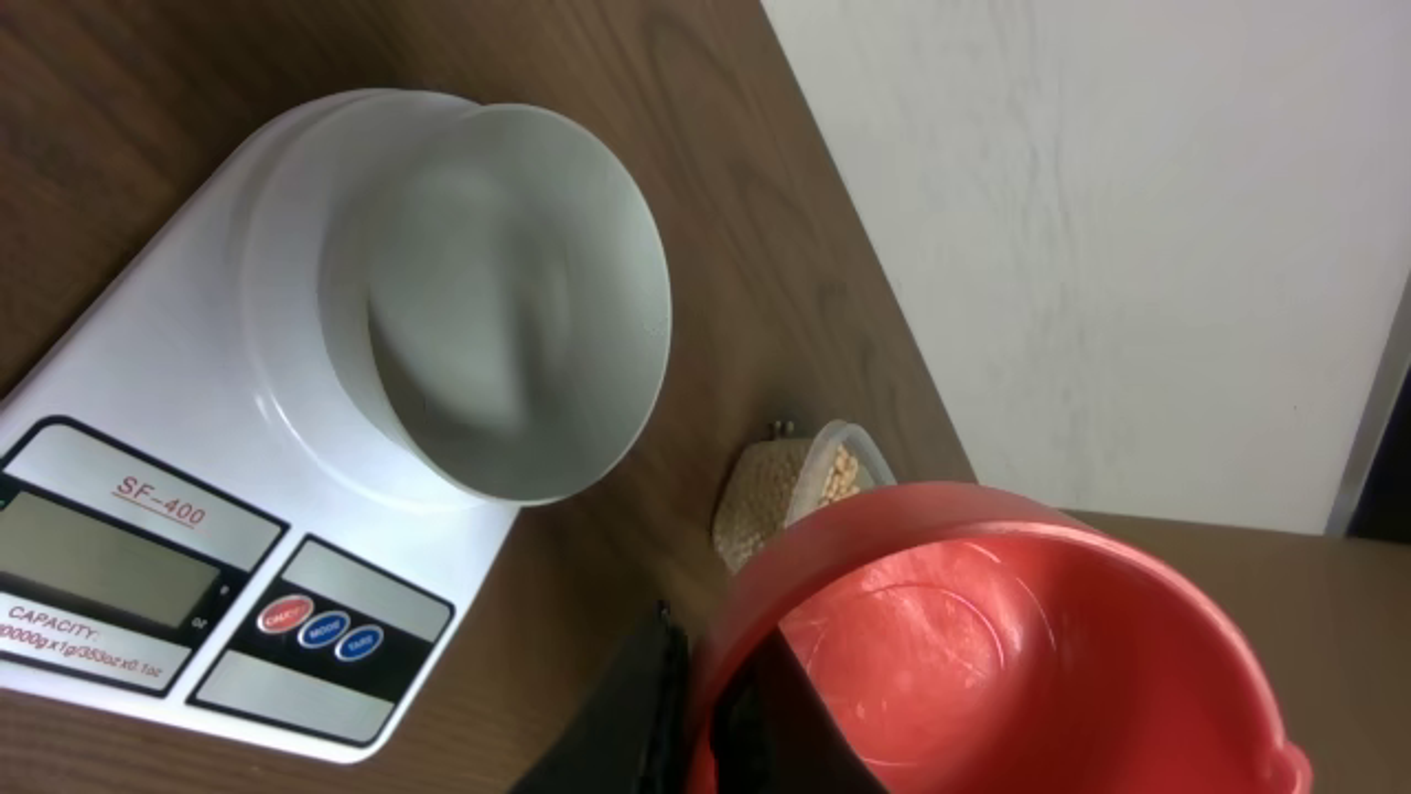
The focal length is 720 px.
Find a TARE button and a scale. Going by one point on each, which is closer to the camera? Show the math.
TARE button: pixel (325, 627), depth ≈ 23.3 cm
Scale: pixel (248, 550), depth ≈ 21.2 cm
Compare the depths: 21.2 < 23.3
Closer: scale
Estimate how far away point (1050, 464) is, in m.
0.833
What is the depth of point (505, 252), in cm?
25.7
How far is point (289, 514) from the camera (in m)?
0.220
